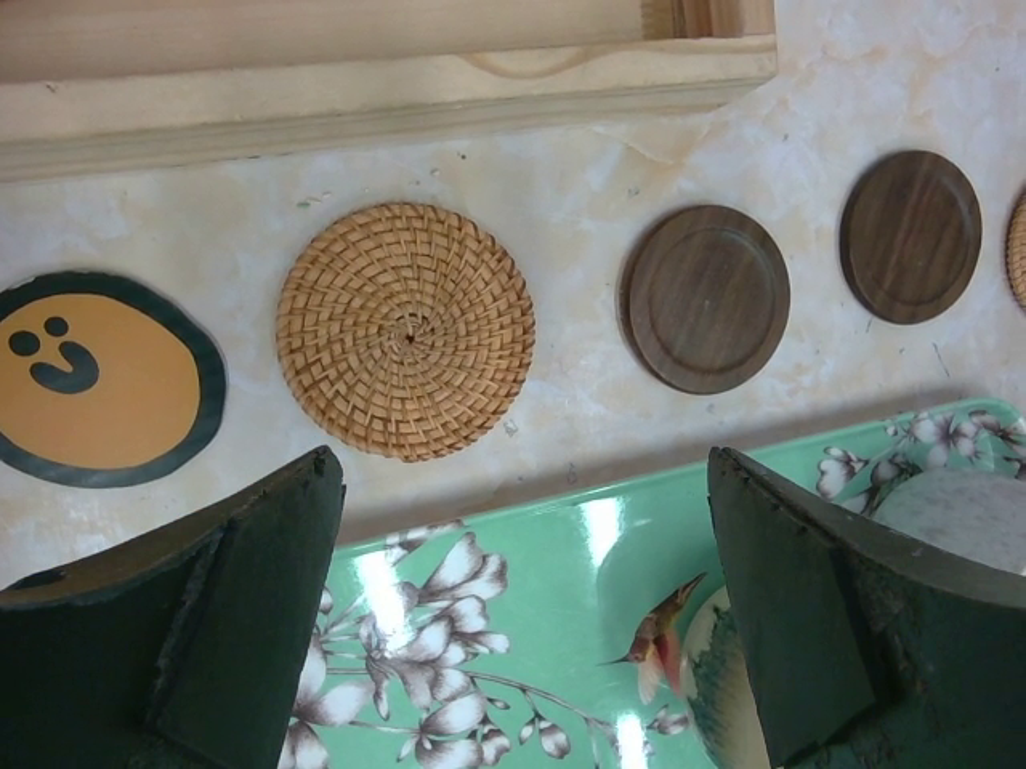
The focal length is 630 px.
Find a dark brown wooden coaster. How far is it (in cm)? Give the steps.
Position in the image: (909, 223)
Edges: (910, 151), (910, 322)
Apparent span = 322 - 151 = 171 px
Real span ≈ 8.9 cm
Depth = focal length * real span / apparent span = 630 * 8.9 / 171 = 32.8 cm
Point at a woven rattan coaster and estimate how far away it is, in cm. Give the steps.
Position in the image: (407, 316)
Edges: (283, 290), (526, 371)
Apparent span = sqrt((526 - 283)^2 + (371 - 290)^2) = 256 px
Real span ≈ 10.6 cm
Depth = focal length * real span / apparent span = 630 * 10.6 / 256 = 26.1 cm
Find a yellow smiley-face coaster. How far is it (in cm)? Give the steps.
Position in the image: (113, 380)
Edges: (113, 276), (113, 486)
Apparent span = 486 - 276 = 210 px
Real span ≈ 8.1 cm
Depth = focal length * real span / apparent span = 630 * 8.1 / 210 = 24.3 cm
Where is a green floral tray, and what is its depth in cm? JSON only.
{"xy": [465, 641], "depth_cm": 28.7}
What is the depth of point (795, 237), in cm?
31.4
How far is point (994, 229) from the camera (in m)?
0.348
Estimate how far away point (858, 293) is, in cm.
32.4
